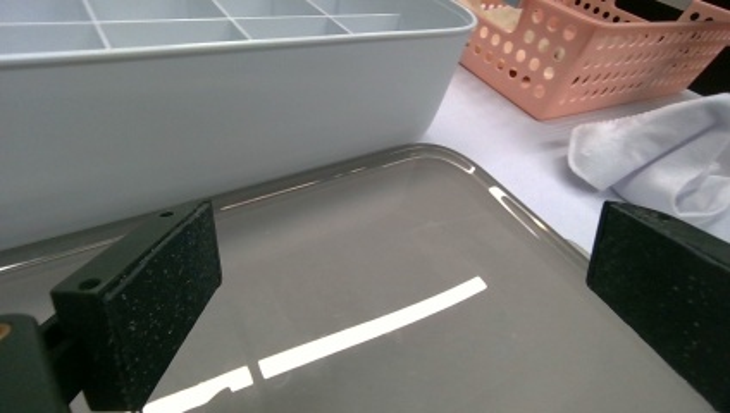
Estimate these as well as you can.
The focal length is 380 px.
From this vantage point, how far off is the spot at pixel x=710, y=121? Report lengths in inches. Around 8.6 inches.
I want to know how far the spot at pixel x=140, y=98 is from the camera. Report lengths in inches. Somewhere near 5.0 inches.
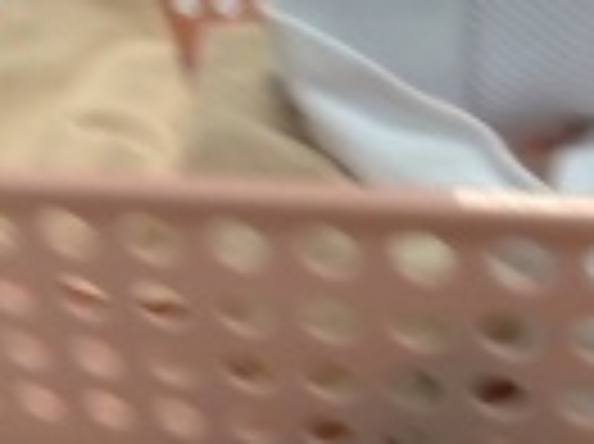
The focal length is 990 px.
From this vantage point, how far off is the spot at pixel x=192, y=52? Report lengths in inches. Around 14.2 inches.
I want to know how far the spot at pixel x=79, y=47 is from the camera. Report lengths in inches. Somewhere near 12.2 inches.
